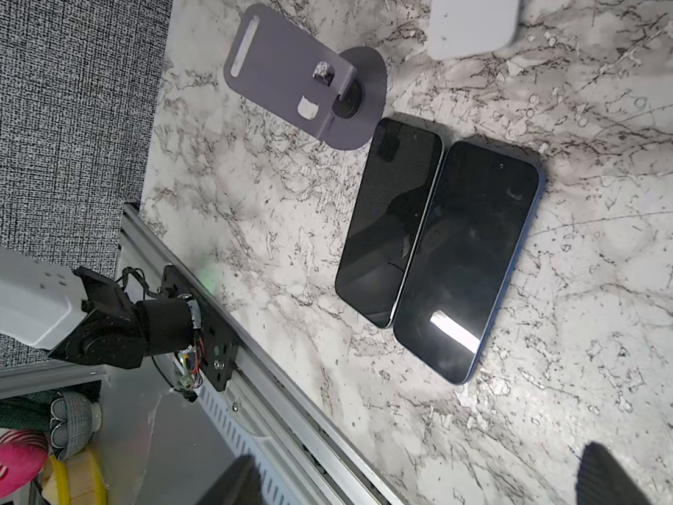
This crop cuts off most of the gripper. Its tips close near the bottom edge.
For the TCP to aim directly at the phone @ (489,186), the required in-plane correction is 6.5 centimetres right and 0.1 centimetres up.
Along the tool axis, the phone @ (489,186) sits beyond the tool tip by 18.8 centimetres.
